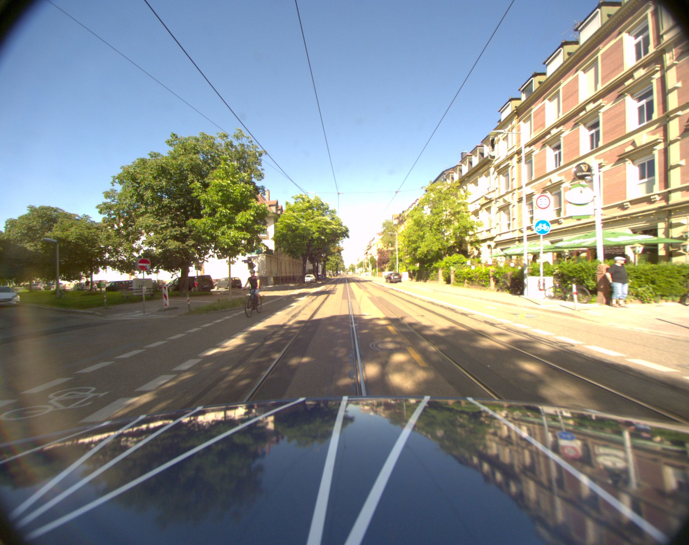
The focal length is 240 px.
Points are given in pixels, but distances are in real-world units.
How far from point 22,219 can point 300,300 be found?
30425 millimetres

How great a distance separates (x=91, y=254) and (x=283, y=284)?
1869 cm

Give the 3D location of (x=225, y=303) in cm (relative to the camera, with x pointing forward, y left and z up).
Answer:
(1281, 635, -151)

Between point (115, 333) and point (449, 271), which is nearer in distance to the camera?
point (115, 333)

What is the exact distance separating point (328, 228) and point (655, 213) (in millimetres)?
24633

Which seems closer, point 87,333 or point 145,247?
point 87,333

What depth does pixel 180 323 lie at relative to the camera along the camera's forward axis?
30.6 feet

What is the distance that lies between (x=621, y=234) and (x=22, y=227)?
47.4 meters

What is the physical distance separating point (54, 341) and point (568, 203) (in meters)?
18.3

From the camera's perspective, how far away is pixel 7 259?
2285cm

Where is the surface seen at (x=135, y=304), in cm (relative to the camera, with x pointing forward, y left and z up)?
(1507, 1310, -184)

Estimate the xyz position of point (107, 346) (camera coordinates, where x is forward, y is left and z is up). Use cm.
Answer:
(641, 631, -187)

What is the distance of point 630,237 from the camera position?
11934mm

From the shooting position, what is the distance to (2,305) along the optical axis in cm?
1571

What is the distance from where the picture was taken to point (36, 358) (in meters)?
5.60

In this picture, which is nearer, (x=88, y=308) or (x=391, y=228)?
(x=88, y=308)

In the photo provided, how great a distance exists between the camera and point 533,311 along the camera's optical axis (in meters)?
9.30

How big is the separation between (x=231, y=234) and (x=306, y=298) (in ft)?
20.6

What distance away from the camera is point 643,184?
1285 centimetres

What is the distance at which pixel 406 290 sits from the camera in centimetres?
2116

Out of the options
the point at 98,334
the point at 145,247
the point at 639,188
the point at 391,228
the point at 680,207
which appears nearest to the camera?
the point at 98,334

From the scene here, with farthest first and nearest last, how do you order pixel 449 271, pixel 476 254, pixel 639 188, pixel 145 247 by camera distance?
pixel 476 254 > pixel 449 271 > pixel 145 247 > pixel 639 188

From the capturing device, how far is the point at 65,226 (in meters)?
21.4
